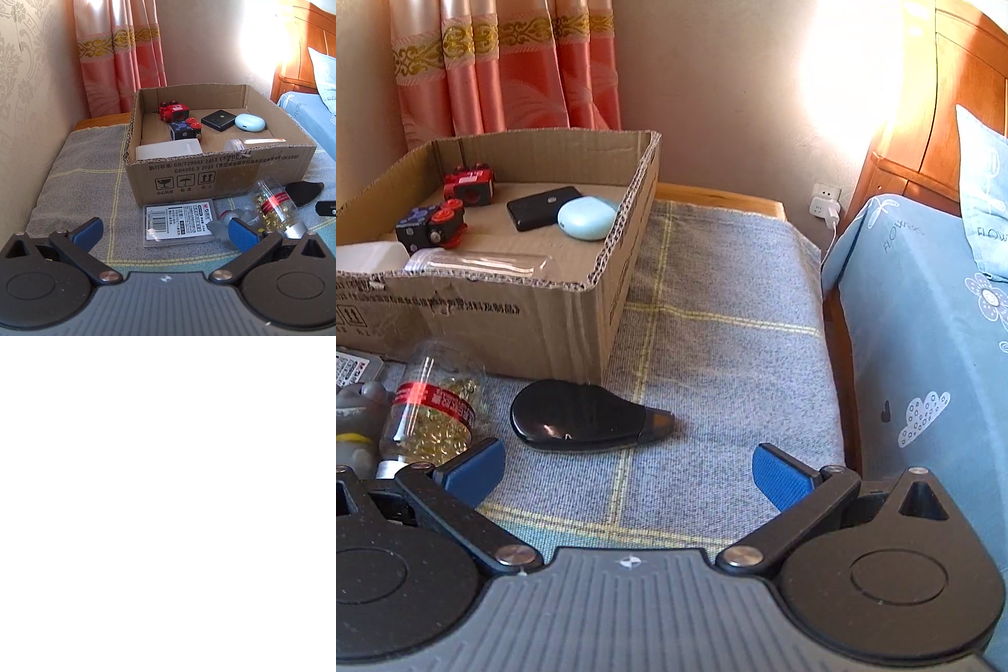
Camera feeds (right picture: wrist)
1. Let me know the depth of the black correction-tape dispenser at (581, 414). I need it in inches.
Roughly 7.8 in
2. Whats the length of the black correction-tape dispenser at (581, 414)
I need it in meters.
Roughly 0.088 m
